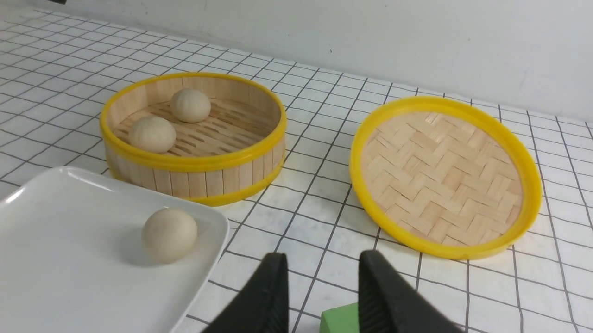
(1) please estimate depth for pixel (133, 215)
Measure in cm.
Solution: Looks like 44.7 centimetres.
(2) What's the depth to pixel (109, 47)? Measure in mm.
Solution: Around 821 millimetres.
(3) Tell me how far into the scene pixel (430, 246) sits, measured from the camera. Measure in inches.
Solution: Pixel (430, 246) sits about 17.0 inches away.
